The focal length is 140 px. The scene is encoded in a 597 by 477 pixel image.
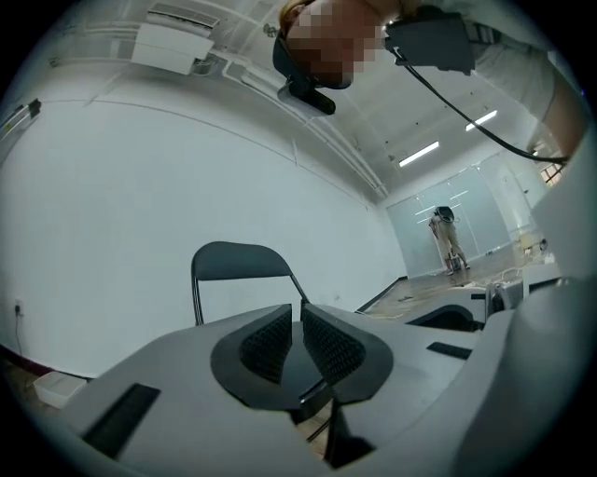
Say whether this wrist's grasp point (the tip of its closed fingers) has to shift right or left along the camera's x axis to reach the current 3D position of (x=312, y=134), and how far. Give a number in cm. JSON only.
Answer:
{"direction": "right", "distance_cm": 26.8}

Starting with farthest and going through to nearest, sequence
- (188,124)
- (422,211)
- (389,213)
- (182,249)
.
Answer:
(389,213), (422,211), (188,124), (182,249)

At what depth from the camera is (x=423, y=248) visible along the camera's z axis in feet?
10.89

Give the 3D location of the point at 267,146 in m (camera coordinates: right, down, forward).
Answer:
(-0.368, -1.081, 1.472)

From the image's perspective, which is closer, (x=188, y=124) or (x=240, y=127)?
(x=188, y=124)

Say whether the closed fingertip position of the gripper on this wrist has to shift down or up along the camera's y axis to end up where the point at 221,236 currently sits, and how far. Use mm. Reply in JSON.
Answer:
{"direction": "up", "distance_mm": 65}

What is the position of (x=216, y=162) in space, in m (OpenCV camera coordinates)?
(-0.666, -0.619, 0.977)

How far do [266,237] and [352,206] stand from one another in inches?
82.74

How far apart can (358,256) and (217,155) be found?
2.23 metres

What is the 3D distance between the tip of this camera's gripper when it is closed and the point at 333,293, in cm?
149.1

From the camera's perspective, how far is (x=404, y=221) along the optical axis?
12.338 ft

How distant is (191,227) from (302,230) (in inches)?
38.60

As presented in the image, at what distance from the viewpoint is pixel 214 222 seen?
2.801 ft

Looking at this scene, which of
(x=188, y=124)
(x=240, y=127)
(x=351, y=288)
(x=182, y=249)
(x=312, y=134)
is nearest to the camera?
(x=182, y=249)

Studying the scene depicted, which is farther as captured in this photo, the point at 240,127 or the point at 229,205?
the point at 240,127

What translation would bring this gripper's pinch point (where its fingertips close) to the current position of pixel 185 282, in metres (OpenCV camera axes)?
(-0.632, 0.195, 0.525)

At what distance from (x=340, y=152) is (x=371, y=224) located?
1.82 meters

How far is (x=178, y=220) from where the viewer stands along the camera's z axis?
2.286 ft

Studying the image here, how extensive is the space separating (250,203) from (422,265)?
15.557 feet

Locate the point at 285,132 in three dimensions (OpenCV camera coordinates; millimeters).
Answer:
(-194, -1640, 1884)

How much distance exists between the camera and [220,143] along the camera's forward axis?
3.426 ft

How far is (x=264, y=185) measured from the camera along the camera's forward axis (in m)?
1.26

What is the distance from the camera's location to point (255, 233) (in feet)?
3.43

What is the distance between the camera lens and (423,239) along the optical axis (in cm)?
334.3

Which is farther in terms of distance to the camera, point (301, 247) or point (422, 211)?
point (422, 211)

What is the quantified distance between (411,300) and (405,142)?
420.1cm

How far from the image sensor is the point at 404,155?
3.40 metres
